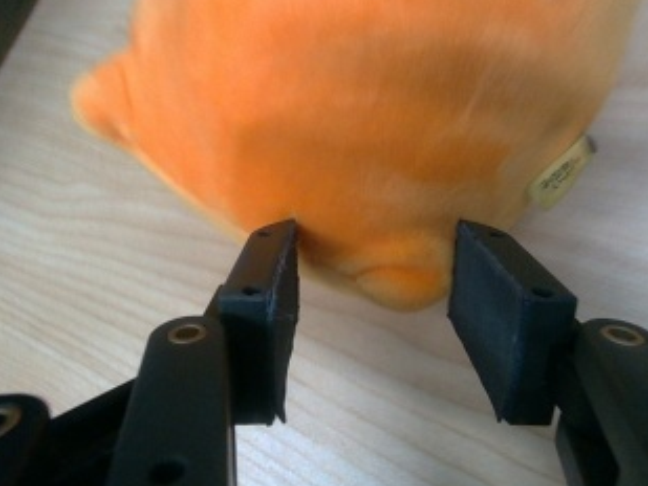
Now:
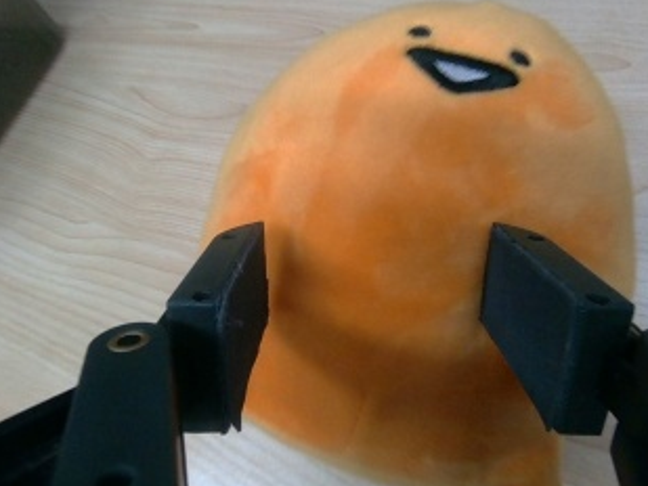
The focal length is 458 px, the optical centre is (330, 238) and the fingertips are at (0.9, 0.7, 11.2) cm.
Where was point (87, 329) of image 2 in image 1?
[78, 305]
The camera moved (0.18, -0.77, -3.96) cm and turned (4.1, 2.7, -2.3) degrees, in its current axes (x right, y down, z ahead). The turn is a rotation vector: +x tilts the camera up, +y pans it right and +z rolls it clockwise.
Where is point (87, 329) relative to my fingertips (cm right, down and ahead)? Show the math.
In image 1: (78, 305)
Lens distortion: small
Corrected for the turn = (78, 305) rotated by (-4.1, -2.7, 2.3) degrees = (42, 330)
Shift in x = 42 - 87 = -45 px
Pixels from centre = 42 - 330 = -288 px
Depth = (focal length · move right - pixels from centre · move ahead) / shift = (458 · 0.18 - (-288) · (-3.96)) / (-45) = (82.44 - 1140.48) / (-45) = -1058.04 / (-45) = 23.5 cm
Right of the camera ≈ -12.6 cm
Down from the camera ≈ 4.8 cm
Offset = (right, down, depth) - fingertips = (-12.6, 4.8, 23.5) - (0.9, 0.7, 11.2) = (-13.5, 4.1, 12.3) cm
Between the fingers? no
